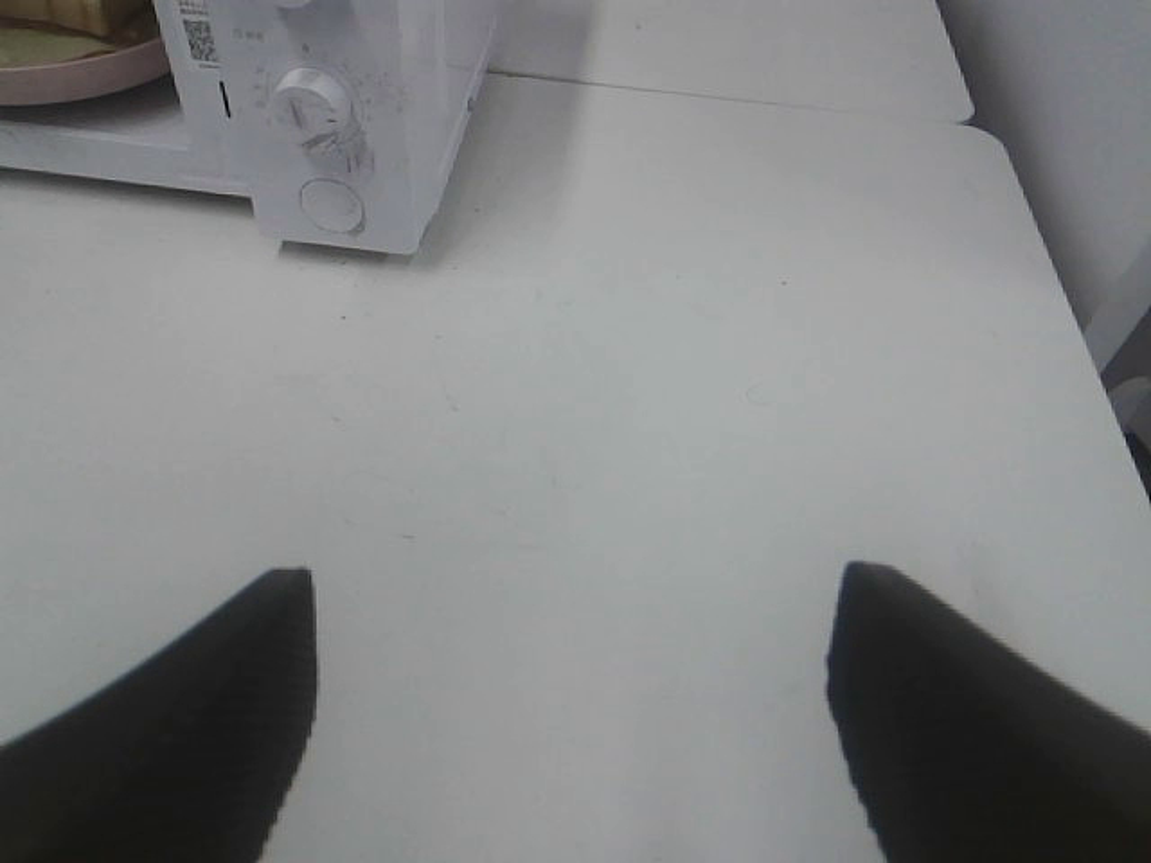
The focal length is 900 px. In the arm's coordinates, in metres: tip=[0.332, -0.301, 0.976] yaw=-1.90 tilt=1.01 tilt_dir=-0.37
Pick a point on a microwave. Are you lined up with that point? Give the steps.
Microwave: pixel (317, 108)
Going straight down, the gripper lands: below the picture
Error right in the picture ≈ -0.108 m
Error up in the picture ≈ 0.330 m
Picture right, in the arm's axes = (cos(yaw), sin(yaw)) = (cos(-1.90), sin(-1.90)) = (-0.323, -0.946)
Picture up, in the arm's axes = (-sin(yaw), cos(yaw)) = (0.946, -0.323)
Move = error right × picture right + error up × picture up = -0.108 × (-0.323, -0.946) + 0.330 × (0.946, -0.323) = (0.347, -0.004) m
New position = tip + move = (0.332, -0.301) + (0.347, -0.004) = (0.679, -0.305) m
Length of the move = √(0.347² + (-0.004)²) = 0.347 m
Lined up (within 0.02 m)? 0.347 ≥ 0.02, so no
